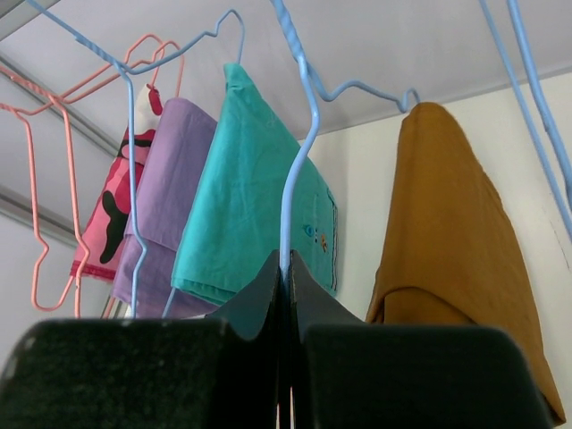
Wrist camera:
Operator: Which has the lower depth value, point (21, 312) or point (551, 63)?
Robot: point (551, 63)
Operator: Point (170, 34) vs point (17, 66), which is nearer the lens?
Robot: point (170, 34)
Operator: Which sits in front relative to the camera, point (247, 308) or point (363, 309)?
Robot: point (247, 308)
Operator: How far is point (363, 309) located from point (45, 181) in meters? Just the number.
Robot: 0.681
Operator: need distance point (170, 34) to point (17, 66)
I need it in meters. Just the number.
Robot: 0.370
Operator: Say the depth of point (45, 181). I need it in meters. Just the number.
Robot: 0.716
